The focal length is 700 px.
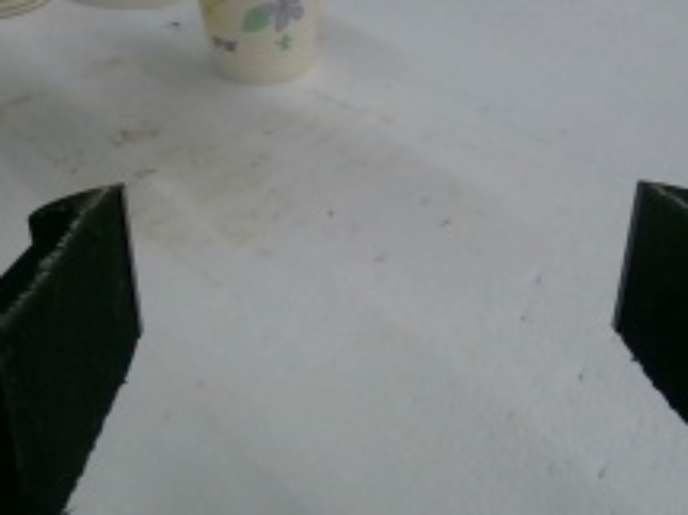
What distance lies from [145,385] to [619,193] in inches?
7.77

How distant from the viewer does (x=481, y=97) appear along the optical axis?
0.34 m

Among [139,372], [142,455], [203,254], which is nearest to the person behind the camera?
[142,455]

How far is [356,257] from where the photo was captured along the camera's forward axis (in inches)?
10.02

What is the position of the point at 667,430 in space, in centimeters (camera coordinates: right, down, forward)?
(9.3, 5.0, 20.3)

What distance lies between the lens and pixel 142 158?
300mm

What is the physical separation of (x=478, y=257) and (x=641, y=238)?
14.9 cm

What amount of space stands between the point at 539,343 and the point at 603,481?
49 mm

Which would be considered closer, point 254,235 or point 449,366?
point 449,366

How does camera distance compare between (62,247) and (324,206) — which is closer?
(62,247)

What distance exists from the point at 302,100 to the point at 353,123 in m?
0.03

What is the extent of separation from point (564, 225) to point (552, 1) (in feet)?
0.69

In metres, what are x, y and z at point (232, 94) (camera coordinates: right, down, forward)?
(-0.055, -0.080, 0.339)

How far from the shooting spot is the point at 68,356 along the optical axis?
8.3 cm

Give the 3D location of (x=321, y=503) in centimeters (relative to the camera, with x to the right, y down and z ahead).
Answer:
(-0.6, 6.6, 18.5)

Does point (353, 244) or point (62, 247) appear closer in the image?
point (62, 247)

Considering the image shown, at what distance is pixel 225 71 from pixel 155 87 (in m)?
0.04

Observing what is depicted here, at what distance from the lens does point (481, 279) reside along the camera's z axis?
9.71 inches

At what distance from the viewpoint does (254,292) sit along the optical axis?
241 mm

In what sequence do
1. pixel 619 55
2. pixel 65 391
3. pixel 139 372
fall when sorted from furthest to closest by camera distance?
pixel 619 55, pixel 139 372, pixel 65 391

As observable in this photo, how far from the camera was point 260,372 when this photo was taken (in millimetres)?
216

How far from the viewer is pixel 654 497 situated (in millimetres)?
187

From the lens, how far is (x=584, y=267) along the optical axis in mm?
252
